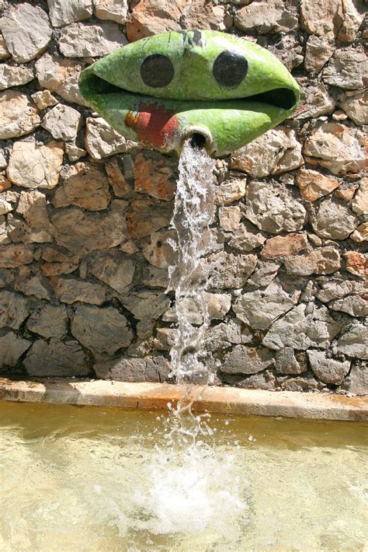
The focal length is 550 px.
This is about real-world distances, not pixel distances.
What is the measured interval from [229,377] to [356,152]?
1249 mm

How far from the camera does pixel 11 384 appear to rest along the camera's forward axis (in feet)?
8.43

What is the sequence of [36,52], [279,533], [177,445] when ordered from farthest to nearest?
[36,52], [177,445], [279,533]

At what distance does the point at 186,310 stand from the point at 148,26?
1.35 meters

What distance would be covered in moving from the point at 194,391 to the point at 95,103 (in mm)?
1337

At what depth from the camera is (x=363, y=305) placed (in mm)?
2707

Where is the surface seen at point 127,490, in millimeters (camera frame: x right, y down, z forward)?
(-186, 708, 1830)

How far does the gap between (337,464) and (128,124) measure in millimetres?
1483

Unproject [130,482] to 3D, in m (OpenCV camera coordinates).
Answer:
(-0.18, 0.70, 1.88)

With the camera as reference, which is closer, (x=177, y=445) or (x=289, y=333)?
(x=177, y=445)

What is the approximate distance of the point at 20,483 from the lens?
183 cm

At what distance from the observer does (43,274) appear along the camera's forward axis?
2748 mm

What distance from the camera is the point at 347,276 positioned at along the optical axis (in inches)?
107

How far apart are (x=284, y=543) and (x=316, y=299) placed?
136 cm

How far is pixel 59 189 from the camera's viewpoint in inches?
106

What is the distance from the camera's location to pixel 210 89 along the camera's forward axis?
6.44 ft

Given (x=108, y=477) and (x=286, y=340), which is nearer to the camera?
(x=108, y=477)

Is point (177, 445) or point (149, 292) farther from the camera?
point (149, 292)

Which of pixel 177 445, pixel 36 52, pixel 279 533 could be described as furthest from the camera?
pixel 36 52

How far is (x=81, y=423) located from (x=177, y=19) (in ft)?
6.17

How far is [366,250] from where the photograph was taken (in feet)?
8.87

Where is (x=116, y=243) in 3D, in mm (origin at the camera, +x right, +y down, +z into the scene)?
(-332, -158, 2713)

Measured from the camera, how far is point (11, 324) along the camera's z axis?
2.75m
